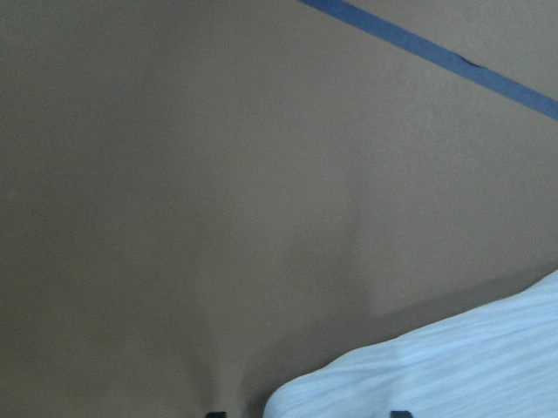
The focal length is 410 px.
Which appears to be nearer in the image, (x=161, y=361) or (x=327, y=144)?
(x=161, y=361)

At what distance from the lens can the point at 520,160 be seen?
18.8 centimetres

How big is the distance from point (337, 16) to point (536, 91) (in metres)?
0.10

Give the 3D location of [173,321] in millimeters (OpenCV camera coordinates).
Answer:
(-42, 44, 160)

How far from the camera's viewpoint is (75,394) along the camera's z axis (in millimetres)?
152

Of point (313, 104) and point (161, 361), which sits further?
point (313, 104)

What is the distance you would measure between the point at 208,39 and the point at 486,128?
0.13 meters

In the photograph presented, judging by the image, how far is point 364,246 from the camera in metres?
0.18

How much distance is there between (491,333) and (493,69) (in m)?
0.12

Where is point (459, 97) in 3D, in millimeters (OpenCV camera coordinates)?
(84, -53, 189)

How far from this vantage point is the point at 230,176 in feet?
0.56

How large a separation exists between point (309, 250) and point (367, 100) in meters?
0.07

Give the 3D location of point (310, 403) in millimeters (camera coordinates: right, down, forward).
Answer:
(12, 75, 158)

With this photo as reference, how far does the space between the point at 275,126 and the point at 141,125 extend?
0.185ft

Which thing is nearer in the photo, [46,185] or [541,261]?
[46,185]

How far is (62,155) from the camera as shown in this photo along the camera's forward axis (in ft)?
0.53

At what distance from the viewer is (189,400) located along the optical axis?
0.16 metres

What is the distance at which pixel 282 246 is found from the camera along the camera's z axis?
0.561 feet

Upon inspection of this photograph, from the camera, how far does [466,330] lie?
0.18m

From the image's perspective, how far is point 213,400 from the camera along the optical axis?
158mm

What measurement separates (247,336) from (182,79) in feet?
0.36
